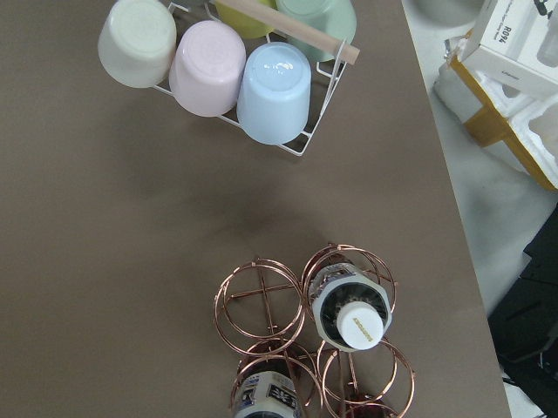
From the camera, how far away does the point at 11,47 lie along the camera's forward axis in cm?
50.6

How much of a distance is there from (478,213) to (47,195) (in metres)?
0.57

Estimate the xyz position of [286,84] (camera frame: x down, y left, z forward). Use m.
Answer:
(-0.106, -0.006, 0.336)

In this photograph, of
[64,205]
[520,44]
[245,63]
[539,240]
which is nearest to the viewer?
[245,63]

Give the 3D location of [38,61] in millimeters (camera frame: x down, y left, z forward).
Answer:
(-188, 301, 505)

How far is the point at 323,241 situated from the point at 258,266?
0.08 meters

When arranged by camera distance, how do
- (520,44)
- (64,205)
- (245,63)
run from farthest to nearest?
(64,205) → (520,44) → (245,63)

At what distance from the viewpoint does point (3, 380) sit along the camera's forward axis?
0.49m

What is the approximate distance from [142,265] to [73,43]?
290 mm

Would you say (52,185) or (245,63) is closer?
(245,63)

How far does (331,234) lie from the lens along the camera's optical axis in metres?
0.49

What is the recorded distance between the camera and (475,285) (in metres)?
0.47

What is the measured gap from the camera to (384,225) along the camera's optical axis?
0.48 m

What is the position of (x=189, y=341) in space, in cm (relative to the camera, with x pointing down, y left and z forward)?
(15.5, 10.7, 48.2)

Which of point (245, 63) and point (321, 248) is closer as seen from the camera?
point (245, 63)

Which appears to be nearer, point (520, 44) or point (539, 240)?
point (520, 44)

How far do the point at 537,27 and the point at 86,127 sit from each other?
539mm

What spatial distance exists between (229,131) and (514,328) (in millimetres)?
457

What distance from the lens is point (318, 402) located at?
0.47 meters

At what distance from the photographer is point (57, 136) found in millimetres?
500

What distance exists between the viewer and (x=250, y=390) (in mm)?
363

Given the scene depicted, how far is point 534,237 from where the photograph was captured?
560 mm

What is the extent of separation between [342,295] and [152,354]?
27.5 centimetres
